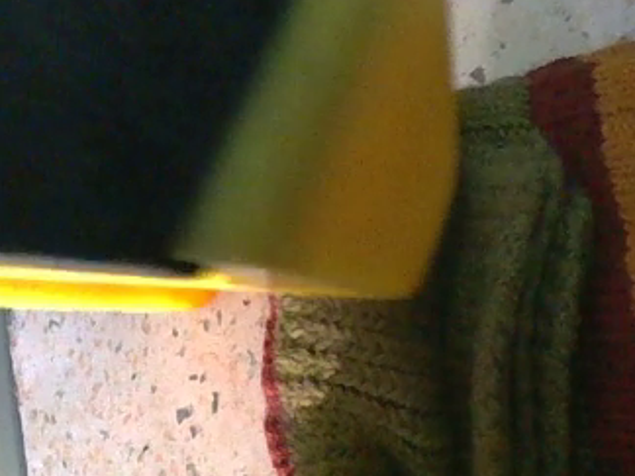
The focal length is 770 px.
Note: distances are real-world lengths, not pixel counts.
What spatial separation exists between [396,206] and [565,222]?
0.036 meters

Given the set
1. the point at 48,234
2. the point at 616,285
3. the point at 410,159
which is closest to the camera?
the point at 48,234

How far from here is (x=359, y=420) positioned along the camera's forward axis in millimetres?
90

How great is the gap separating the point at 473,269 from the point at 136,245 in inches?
2.39

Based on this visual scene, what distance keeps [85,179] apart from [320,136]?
1.5cm

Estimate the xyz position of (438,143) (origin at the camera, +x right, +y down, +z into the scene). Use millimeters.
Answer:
(11, -8, 67)

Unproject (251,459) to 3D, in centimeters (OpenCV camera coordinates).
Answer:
(-1.2, 4.0, 13.8)

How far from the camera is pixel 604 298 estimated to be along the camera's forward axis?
0.291 feet

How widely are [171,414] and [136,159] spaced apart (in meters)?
0.124

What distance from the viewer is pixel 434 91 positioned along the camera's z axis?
0.062 meters

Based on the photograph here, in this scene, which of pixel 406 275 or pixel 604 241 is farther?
pixel 604 241

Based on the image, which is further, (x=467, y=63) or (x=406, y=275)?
(x=467, y=63)

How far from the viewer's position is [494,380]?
0.089 m

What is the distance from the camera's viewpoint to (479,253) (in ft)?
0.308

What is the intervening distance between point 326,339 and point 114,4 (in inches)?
2.26

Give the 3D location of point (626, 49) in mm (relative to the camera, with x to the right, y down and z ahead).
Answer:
(37, -23, 91)

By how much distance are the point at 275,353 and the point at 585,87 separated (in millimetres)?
50

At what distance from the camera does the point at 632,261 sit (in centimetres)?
8.7

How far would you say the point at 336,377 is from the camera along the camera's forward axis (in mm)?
90

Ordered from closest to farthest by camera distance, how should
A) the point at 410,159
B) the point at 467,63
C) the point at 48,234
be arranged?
the point at 48,234 → the point at 410,159 → the point at 467,63

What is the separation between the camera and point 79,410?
0.182 meters

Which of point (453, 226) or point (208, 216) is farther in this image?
point (453, 226)

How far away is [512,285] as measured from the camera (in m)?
0.089
